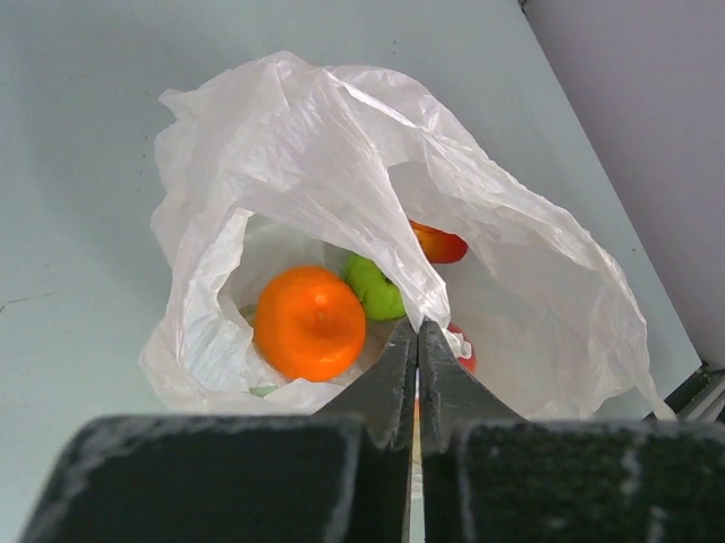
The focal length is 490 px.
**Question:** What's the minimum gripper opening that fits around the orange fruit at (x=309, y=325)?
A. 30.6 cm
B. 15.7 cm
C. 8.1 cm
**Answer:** C

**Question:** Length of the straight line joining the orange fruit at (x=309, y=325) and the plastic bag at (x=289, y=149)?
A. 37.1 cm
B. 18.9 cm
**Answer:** B

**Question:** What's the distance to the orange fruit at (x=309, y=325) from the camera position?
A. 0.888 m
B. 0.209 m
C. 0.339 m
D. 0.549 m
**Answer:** C

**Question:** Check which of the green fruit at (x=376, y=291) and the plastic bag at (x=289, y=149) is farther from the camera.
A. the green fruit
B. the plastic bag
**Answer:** A

